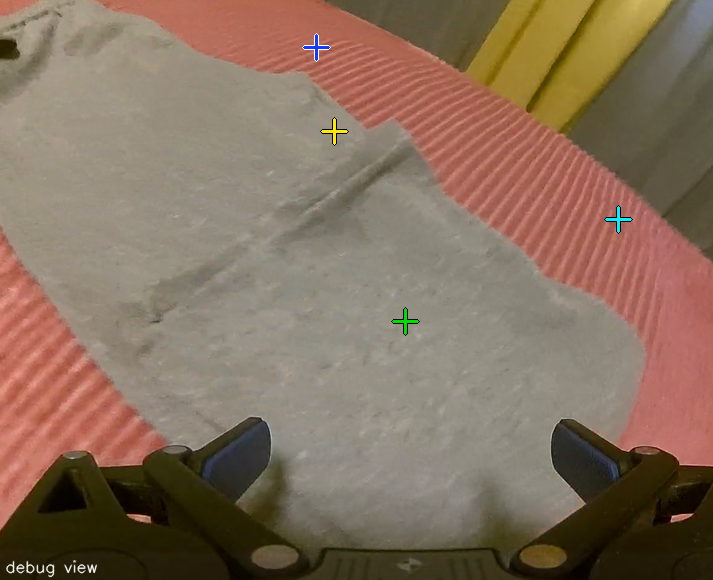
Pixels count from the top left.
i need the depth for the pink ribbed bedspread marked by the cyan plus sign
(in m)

Along the camera's viewing axis, the pink ribbed bedspread marked by the cyan plus sign is 0.459m out.

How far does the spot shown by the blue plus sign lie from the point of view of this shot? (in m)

Along the camera's viewing axis, the spot shown by the blue plus sign is 0.449m out.

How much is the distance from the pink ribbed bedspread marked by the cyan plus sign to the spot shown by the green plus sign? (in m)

The distance separating the pink ribbed bedspread marked by the cyan plus sign and the spot shown by the green plus sign is roughly 0.363m.

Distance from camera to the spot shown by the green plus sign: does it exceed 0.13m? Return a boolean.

true

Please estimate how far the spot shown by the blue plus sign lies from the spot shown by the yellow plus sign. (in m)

The distance of the spot shown by the blue plus sign from the spot shown by the yellow plus sign is about 0.194m.

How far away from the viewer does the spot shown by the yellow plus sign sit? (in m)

Measured from the camera, the spot shown by the yellow plus sign is 0.329m away.

